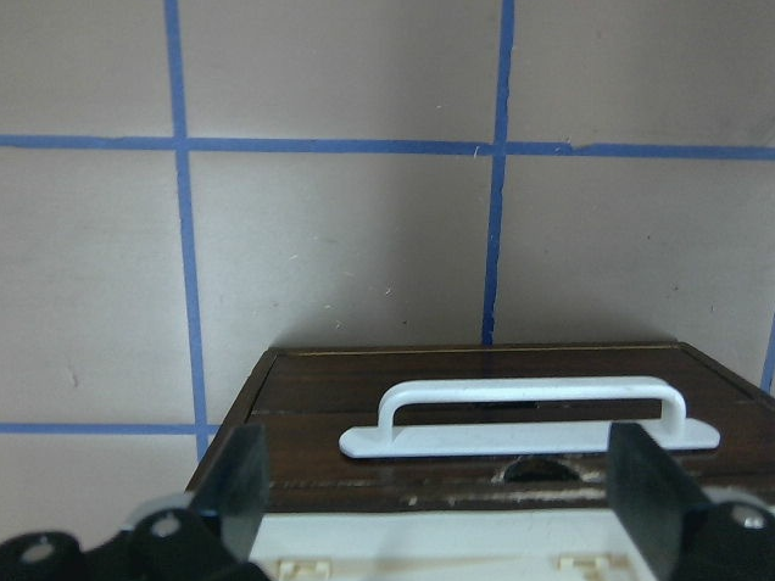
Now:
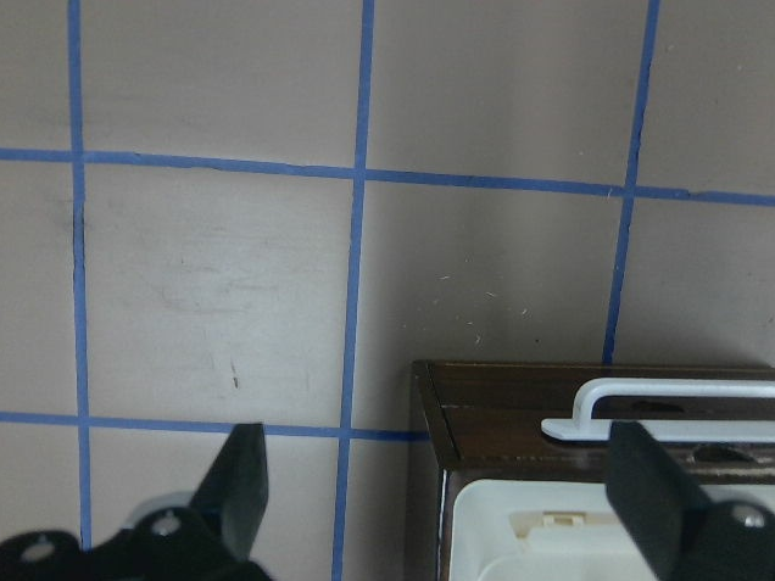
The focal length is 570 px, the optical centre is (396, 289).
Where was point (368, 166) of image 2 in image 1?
[190, 134]
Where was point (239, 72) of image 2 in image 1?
[27, 30]
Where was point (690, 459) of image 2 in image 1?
[496, 479]
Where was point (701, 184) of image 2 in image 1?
[585, 135]
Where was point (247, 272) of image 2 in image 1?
[71, 261]
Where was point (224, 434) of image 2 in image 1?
[73, 435]
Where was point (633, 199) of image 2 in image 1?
[504, 157]
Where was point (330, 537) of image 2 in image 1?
hidden
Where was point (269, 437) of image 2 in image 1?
[120, 437]
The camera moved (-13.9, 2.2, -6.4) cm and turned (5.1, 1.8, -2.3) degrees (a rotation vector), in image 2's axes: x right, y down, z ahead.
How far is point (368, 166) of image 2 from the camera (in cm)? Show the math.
In image 1: (190, 134)
Lens distortion: small
Corrected for the turn = (190, 134) rotated by (-5.1, -1.8, 2.3) degrees = (179, 178)
Parallax in x = 179 - 368 = -189 px
Pixels from centre = 179 - 396 = -217 px
Depth = (focal length × move right - pixels from centre × move ahead) / parallax = (570 × (-13.9) - (-217) × (-6.4)) / (-189) = (-7923 - 1388.8) / (-189) = -9311.8 / (-189) = 49.3 cm
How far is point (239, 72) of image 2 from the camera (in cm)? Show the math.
In image 1: (27, 30)
Lens distortion: small
Corrected for the turn = (27, 30) rotated by (-5.1, -1.8, 2.3) degrees = (25, 70)
Parallax in x = 25 - 239 = -214 px
Pixels from centre = 25 - 396 = -371 px
Depth = (focal length × move right - pixels from centre × move ahead) / parallax = (570 × (-13.9) - (-371) × (-6.4)) / (-214) = (-7923 - 2374.4) / (-214) = -10297.4 / (-214) = 48.1 cm
